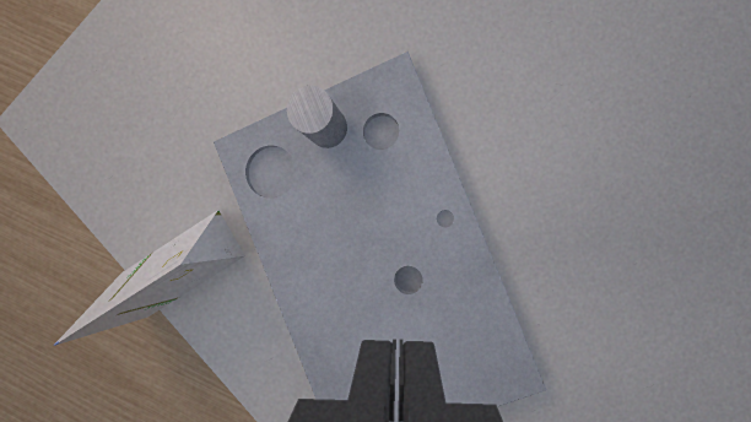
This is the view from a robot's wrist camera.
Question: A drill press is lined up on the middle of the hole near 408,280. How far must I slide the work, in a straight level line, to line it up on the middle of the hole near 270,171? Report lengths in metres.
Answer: 0.10 m

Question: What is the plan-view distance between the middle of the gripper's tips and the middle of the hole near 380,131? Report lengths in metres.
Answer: 0.10 m

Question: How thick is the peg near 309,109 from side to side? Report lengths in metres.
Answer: 0.02 m

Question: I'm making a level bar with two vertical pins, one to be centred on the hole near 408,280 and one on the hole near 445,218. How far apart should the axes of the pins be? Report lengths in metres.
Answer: 0.04 m

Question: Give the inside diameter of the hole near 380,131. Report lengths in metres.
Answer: 0.02 m

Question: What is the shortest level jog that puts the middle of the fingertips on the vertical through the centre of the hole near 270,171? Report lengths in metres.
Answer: 0.11 m

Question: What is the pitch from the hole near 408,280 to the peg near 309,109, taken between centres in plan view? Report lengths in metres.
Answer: 0.09 m

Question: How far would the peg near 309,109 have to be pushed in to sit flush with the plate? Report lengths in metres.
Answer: 0.03 m

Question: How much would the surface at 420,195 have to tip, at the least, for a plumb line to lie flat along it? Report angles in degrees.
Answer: 90°

